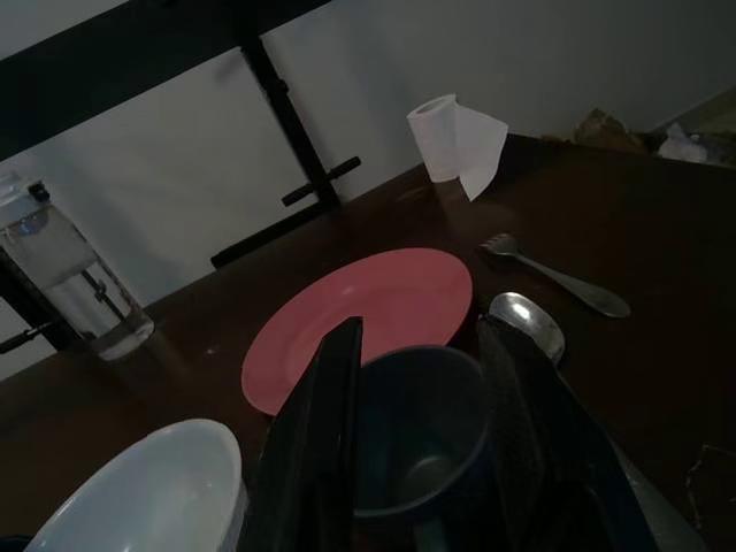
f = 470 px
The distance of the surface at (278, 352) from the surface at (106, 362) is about 31.0 centimeters.
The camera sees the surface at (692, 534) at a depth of 16.9 centimeters.
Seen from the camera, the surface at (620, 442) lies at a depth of 21.3 centimeters.
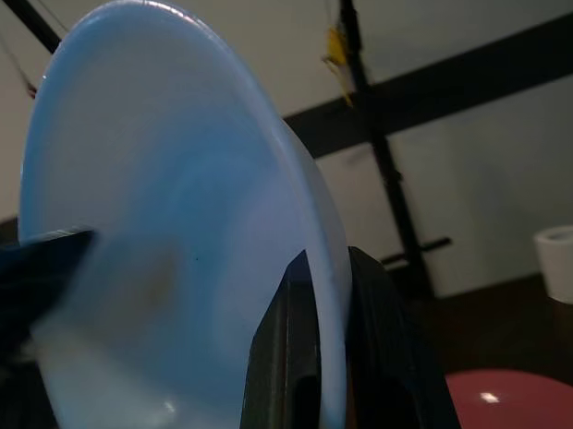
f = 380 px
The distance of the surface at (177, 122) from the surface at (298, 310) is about 8.7 centimeters.
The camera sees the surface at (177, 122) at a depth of 13.1 centimeters.
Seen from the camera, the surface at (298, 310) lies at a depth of 7.4 centimeters.
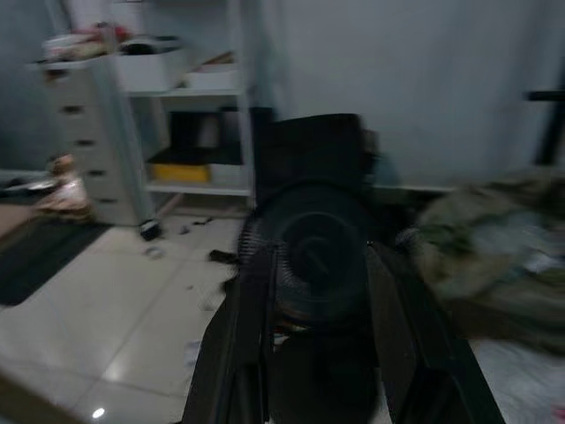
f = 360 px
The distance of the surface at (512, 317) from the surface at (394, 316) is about 78.5 centimeters.
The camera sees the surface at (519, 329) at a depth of 71.7 centimeters.
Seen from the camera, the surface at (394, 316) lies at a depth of 8.4 centimeters.
